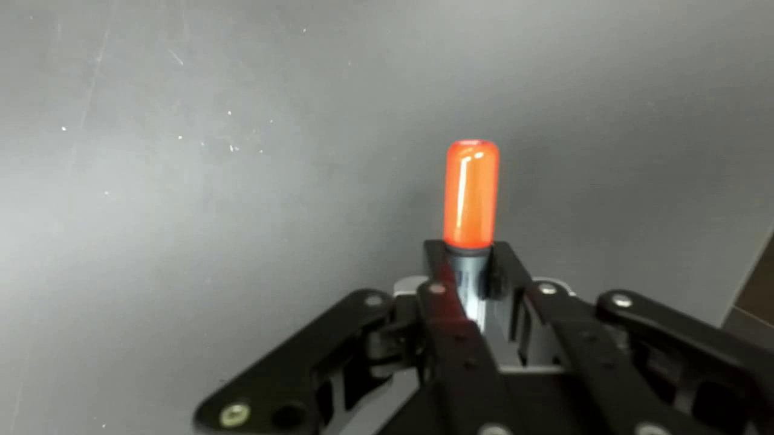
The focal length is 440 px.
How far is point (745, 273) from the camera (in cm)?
25.6
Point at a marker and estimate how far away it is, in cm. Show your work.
Pixel: (474, 154)
Endpoints: (443, 232), (493, 235)
Apparent span = √((493 - 443)² + (235 - 232)²) = 50 px
Physical span ≈ 1.8 cm
Distance from the camera = focal length × physical span / apparent span = 440 × 1.8 / 50 = 15.8 cm
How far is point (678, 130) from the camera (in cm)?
23.6
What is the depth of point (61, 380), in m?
0.267
